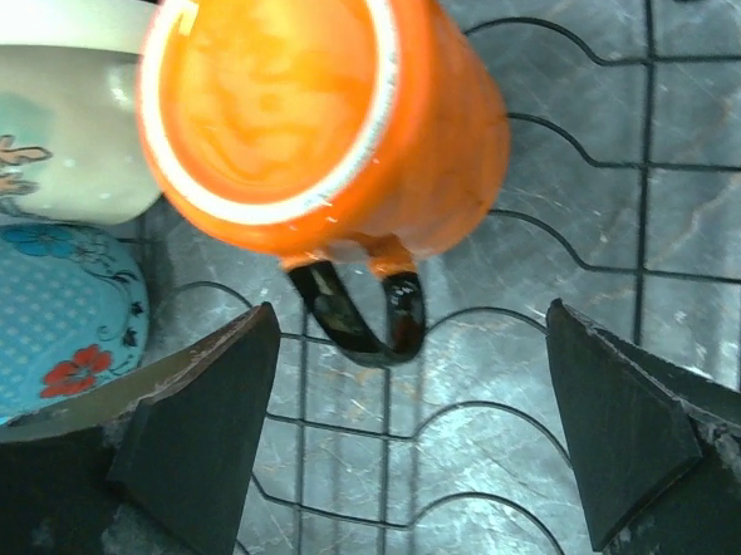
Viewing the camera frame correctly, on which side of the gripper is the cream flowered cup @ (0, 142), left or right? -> Left.
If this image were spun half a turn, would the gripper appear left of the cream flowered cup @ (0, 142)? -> Yes.
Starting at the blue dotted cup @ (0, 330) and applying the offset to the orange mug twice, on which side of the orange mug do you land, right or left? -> Right.
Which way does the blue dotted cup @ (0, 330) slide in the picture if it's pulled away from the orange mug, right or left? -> Left.
